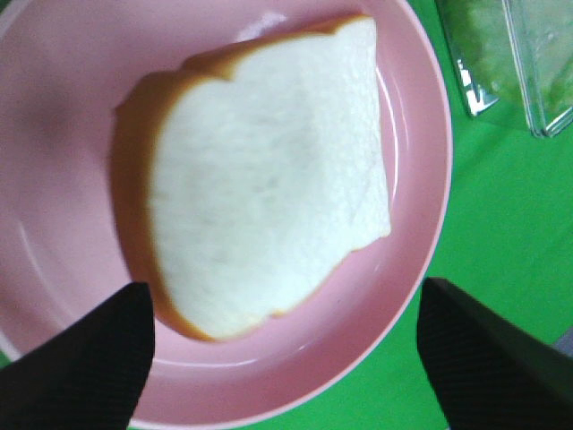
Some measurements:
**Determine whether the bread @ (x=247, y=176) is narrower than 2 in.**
No.

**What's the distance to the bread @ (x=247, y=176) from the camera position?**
I'd estimate 7 in.

